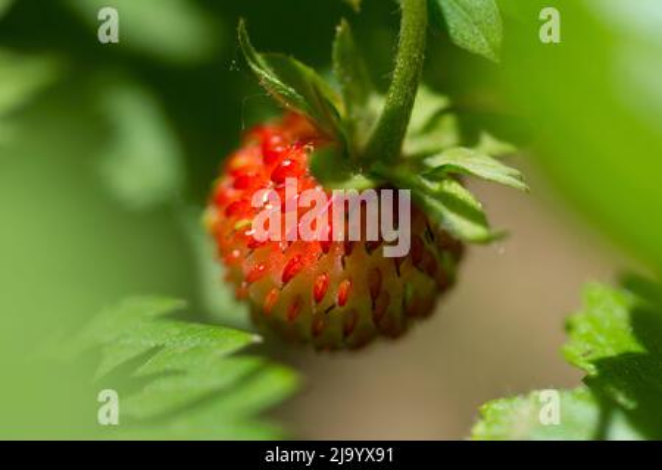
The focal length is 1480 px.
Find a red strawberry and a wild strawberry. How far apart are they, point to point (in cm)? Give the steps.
Red strawberry: at (319, 268), depth ≈ 7.3 cm
Wild strawberry: at (347, 159), depth ≈ 7.2 cm
Gap across the image ≈ 0.6 cm
Depth gap = 7.3 - 7.2 = 0.1 cm
Distance = √(gap across the image² + depth gap²) = √(0.6² + 0.1²) = 0.6 cm
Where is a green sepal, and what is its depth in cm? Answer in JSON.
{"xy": [355, 88], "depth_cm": 7.7}
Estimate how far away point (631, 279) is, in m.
0.083
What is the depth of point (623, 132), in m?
0.043
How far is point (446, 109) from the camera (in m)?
0.078
